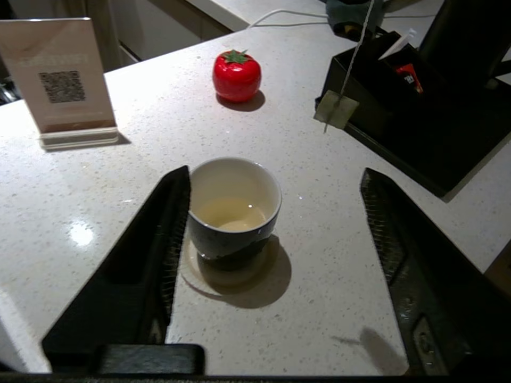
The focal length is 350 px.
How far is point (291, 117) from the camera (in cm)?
55.0
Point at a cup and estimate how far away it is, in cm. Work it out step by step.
Pixel: (236, 196)
Opposite edges: (232, 269), (237, 157)
Size in pixels = sqrt((237 - 232)^2 + (269 - 157)^2) = 112 px
Real size ≈ 11.6 cm
Depth = focal length * real size / size in pixels = 350 * 11.6 / 112 = 36.2 cm
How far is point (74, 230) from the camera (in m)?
0.388
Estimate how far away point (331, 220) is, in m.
0.431
